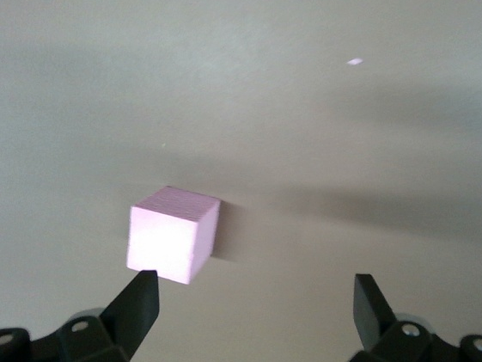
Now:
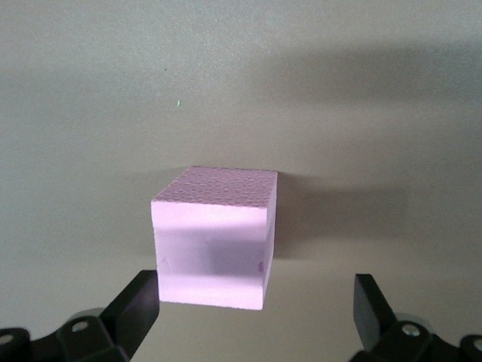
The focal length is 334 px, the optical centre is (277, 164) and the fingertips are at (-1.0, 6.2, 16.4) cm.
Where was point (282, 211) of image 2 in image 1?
[221, 226]
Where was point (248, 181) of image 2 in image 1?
[196, 202]
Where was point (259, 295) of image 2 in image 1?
[185, 275]
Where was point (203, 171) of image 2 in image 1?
[172, 191]
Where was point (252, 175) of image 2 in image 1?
[201, 199]
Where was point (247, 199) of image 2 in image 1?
[188, 215]
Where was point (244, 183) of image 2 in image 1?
[193, 204]
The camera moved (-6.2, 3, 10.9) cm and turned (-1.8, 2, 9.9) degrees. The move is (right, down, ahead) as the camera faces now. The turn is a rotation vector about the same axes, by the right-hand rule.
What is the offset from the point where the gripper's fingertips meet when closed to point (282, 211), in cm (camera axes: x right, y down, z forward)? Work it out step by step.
Match in image 1: (221, 226)
Lens distortion: small
With the camera's turn undone = (221, 226) rotated by (1.8, -2, -9.9) degrees = (220, 225)
Shift in x = 220 − 282 = -62 px
Pixels from centre = 220 − 277 = -57 px
Depth = (focal length × move right − pixels from centre × move ahead) / shift = (334 × (-6.2) − (-57) × 10.9) / (-62) = (-2070.8 − (-621.3)) / (-62) = -1449.5 / (-62) = 23.4 cm
Right of the camera = (x − centre x) × depth / focal length = (282 − 277) × 23.4 / 334 = 0.4 cm
Down from the camera = (y − centre y) × depth / focal length = (211 − 164) × 23.4 / 334 = 3.3 cm
From the fingertips = (right, down, depth) − fingertips = (0.4, 3.3, 23.4) − (-1.0, 6.2, 16.4) = (1.4, -2.9, 7.0) cm
Would the fingertips close on that exact spot? no
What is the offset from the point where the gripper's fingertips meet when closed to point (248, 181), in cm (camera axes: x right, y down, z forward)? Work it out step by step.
Match in image 1: (196, 202)
Lens distortion: small
With the camera's turn undone = (196, 202) rotated by (1.8, -2, -9.9) degrees = (191, 206)
Shift in x = 191 − 248 = -57 px
Pixels from centre = 191 − 277 = -86 px
Depth = (focal length × move right − pixels from centre × move ahead) / shift = (334 × (-6.2) − (-86) × 10.9) / (-57) = (-2070.8 − (-937.4)) / (-57) = -1133.4 / (-57) = 19.9 cm
Right of the camera = (x − centre x) × depth / focal length = (248 − 277) × 19.9 / 334 = -1.7 cm
Down from the camera = (y − centre y) × depth / focal length = (181 − 164) × 19.9 / 334 = 1.0 cm
From the fingertips = (right, down, depth) − fingertips = (-1.7, 1.0, 19.9) − (-1.0, 6.2, 16.4) = (-0.7, -5.2, 3.5) cm
Would the fingertips close on that exact spot? no
